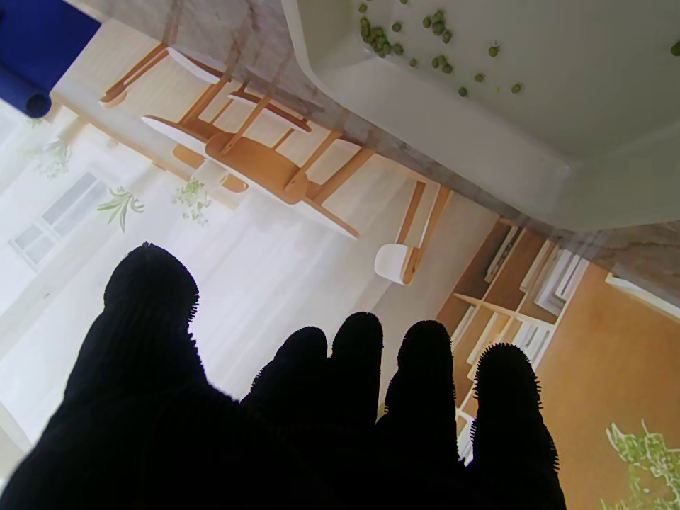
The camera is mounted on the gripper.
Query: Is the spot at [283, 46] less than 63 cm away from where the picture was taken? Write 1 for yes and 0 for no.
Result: 1
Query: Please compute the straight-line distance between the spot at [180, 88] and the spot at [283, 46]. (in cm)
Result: That's roughly 32.5 cm.
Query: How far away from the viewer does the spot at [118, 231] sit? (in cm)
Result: Roughly 52.0 cm from the viewpoint.
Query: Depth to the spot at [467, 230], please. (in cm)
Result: Close to 48.1 cm.
